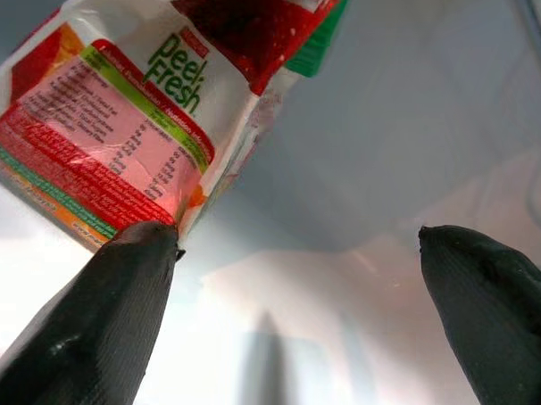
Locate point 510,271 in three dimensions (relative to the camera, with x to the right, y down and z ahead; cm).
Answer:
(4.6, 1.3, 6.8)

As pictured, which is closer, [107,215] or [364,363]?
[107,215]

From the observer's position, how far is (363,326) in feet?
0.73

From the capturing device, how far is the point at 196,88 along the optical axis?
0.10 meters

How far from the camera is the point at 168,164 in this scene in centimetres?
10.3

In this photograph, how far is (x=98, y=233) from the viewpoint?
108 mm

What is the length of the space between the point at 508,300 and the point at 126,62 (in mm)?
103

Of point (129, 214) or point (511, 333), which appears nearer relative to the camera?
point (511, 333)

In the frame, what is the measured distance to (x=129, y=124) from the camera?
99 millimetres

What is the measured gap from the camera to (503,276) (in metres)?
0.07

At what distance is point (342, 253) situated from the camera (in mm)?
254

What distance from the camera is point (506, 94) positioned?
0.702 ft

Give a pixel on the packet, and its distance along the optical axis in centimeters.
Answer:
(122,124), 9.8 centimeters

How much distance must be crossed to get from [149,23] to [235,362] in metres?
0.13

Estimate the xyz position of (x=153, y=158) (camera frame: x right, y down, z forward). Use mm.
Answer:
(-33, -12, 102)

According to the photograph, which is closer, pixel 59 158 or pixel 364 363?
pixel 59 158

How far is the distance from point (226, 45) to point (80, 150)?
0.05 m

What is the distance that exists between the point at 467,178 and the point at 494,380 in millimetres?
212
